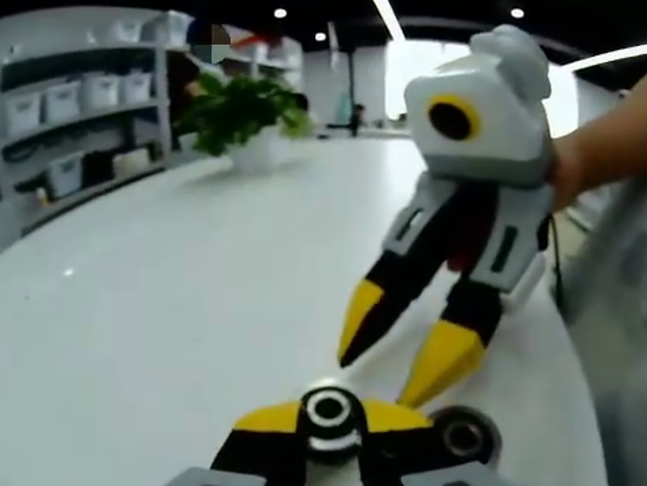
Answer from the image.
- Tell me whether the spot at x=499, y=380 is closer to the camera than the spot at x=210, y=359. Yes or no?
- yes
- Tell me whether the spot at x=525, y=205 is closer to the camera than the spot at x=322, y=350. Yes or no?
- yes
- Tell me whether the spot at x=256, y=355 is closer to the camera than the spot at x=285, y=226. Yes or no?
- yes
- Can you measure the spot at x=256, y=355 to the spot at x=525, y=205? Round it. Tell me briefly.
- About 18 centimetres, straight-line.
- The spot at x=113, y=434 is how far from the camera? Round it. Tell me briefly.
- Depth: 10 centimetres.
